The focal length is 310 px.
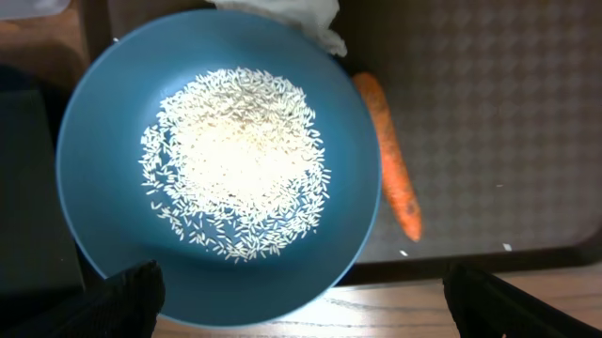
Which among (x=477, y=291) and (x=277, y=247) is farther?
(x=277, y=247)

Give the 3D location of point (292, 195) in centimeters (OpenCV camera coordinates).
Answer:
(-0.9, 2.0, 23.6)

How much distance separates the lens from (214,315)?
8.07 inches

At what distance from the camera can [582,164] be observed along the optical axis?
0.243 metres

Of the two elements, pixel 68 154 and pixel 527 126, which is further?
pixel 527 126

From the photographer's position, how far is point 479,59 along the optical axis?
0.232m

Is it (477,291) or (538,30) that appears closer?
(477,291)

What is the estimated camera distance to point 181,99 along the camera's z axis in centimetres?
22.4

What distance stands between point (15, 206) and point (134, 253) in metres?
0.108

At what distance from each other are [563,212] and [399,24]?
0.203m

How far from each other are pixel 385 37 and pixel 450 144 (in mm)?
97

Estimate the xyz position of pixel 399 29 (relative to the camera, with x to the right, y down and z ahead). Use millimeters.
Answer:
(72, -105, 228)

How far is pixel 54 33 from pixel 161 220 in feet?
0.517

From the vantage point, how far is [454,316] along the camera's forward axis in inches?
3.47

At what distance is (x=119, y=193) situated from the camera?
22.1 centimetres

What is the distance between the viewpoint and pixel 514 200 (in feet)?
0.805

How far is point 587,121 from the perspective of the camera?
0.786ft

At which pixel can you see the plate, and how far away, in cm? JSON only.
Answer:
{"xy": [103, 169], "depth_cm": 20.9}
